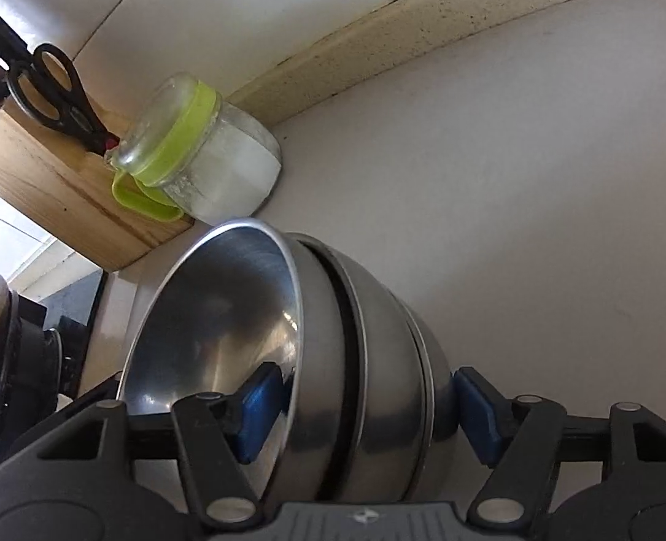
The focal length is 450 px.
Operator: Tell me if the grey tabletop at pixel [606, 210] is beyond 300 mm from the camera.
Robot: Nope.
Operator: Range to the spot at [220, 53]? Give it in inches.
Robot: 12.7 in.
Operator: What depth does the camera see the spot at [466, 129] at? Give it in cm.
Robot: 23.4 cm.
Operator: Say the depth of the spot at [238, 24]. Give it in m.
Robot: 0.298 m.
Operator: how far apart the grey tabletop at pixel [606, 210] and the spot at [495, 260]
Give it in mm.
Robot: 54 mm.
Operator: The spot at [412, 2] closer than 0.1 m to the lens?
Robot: Nope.
